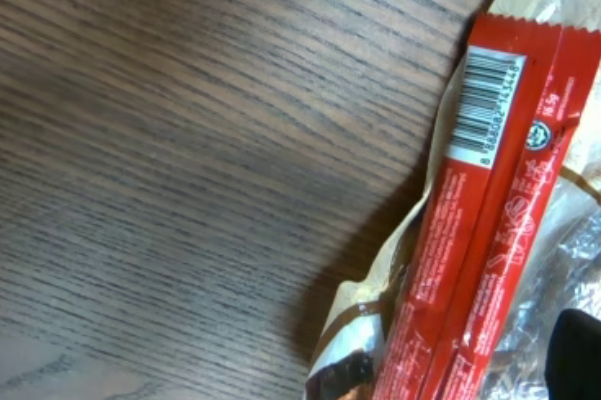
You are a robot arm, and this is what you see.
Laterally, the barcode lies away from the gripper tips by sixty-six millimetres to the right.
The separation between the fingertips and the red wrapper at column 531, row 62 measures one hundred six millimetres.
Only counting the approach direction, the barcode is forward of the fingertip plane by seventy-three millimetres.
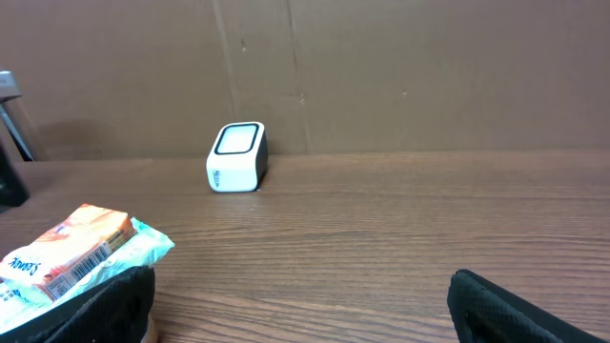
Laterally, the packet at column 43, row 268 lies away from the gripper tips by one hundred seventy-four millimetres to the left.
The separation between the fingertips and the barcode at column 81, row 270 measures one hundred ninety-five millimetres.
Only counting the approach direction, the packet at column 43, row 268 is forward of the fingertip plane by eighty-seven millimetres.
